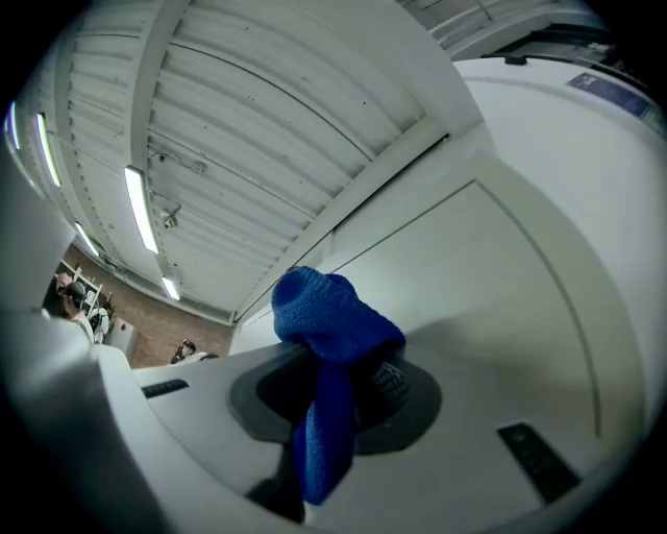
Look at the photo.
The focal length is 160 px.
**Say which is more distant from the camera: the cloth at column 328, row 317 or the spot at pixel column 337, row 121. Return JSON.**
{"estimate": "spot at pixel column 337, row 121"}

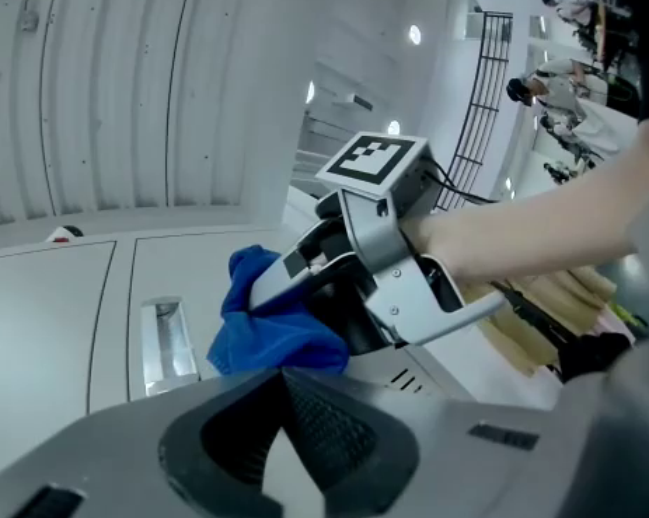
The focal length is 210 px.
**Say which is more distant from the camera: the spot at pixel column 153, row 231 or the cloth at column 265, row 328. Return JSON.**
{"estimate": "spot at pixel column 153, row 231"}

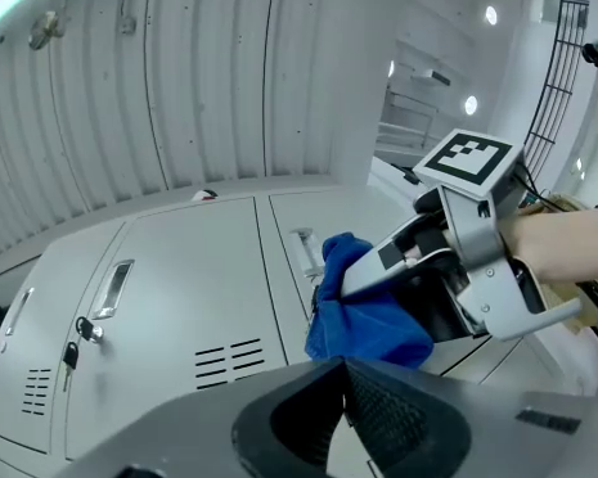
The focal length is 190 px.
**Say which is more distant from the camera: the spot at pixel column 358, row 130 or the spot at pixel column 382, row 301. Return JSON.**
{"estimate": "spot at pixel column 358, row 130"}

